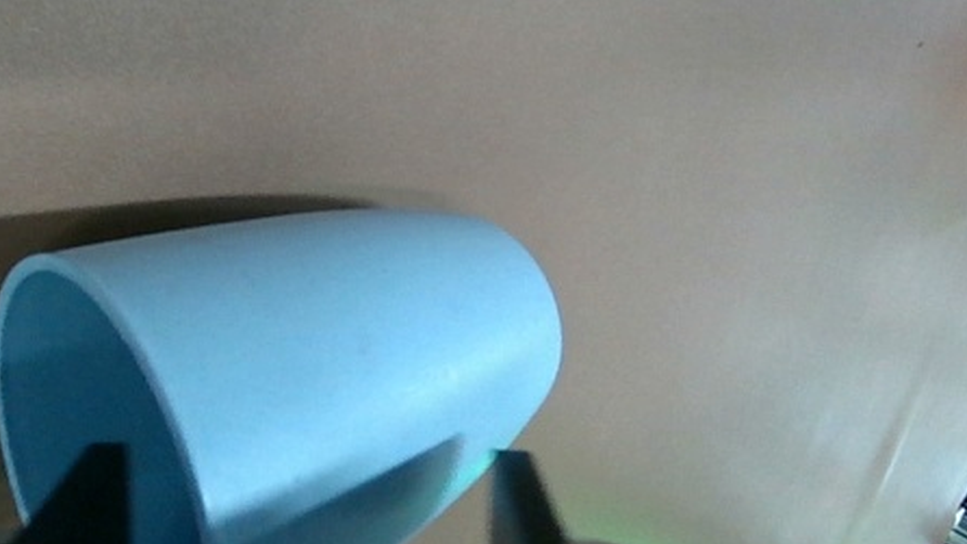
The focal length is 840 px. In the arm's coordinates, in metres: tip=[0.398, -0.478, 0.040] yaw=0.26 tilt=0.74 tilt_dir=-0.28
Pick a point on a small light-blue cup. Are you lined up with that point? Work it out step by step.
Small light-blue cup: at (308, 378)
Spot straight below the gripper: (191, 393)
Error right in the picture ≈ -0.011 m, ignoring height (the point only appears right of the landing spot because of the viewpoint)
Error up in the picture ≈ 0.049 m
Picture right, in the arm's axes = (cos(yaw), sin(yaw)) = (cos(0.26), sin(0.26)) = (0.966, 0.257)
Picture up, in the arm's axes = (-sin(yaw), cos(yaw)) = (-0.257, 0.966)
Move = error right × picture right + error up × picture up = -0.011 × (0.966, 0.257) + 0.049 × (-0.257, 0.966) = (-0.023, 0.045) m
Target = tip + move = (0.398, -0.478) + (-0.023, 0.045) = (0.375, -0.433) m
Distance to move = √((-0.023)² + 0.045²) = 0.051 m
Lined up (within 0.02 m)? 0.051 ≥ 0.02, so no
